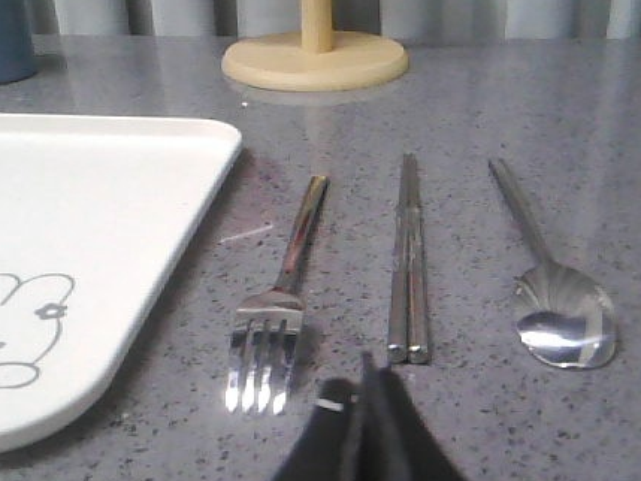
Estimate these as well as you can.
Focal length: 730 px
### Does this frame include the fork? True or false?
true

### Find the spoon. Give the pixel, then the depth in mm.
(550,286), 289 millimeters

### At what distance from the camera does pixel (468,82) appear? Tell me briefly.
Approximately 542 millimeters.

